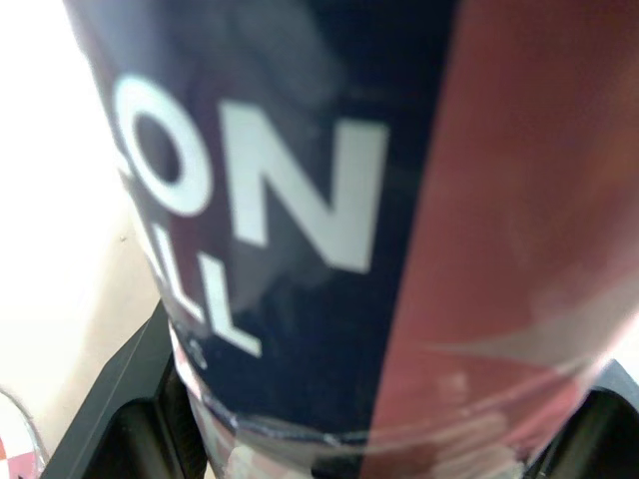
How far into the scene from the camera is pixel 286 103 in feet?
0.127

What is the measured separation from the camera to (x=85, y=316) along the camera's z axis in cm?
13.9

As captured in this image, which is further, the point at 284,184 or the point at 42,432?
the point at 42,432

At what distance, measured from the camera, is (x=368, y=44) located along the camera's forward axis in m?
0.036

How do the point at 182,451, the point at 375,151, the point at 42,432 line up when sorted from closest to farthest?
the point at 375,151, the point at 182,451, the point at 42,432

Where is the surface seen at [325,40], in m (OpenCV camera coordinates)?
(0.000, -0.018, 0.036)

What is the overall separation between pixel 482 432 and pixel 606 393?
0.020 m

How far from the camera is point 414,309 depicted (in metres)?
0.045

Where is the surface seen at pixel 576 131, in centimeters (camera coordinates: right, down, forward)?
(2.5, -1.1, 3.8)

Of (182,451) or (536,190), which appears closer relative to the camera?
(536,190)

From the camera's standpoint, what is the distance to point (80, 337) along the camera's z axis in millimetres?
137

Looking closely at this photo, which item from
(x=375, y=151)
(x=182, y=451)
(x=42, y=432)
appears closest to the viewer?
(x=375, y=151)

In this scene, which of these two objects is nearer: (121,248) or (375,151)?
(375,151)

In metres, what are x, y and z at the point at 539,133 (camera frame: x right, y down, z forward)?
(0.021, -0.010, 0.038)

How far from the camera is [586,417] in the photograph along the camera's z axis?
0.061 meters

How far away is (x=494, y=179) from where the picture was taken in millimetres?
39

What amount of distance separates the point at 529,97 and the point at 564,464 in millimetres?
63

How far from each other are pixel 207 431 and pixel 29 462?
0.104 meters

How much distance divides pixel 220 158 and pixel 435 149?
2.3cm

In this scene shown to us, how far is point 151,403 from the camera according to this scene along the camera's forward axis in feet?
0.192

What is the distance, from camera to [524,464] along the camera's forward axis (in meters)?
0.064

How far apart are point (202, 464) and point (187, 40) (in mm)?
69
